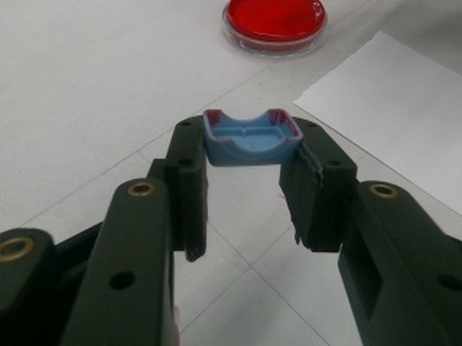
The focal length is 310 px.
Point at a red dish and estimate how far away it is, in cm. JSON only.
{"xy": [275, 18], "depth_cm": 23.8}
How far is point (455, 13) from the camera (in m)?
0.261
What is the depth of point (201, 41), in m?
0.243
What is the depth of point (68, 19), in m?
0.263
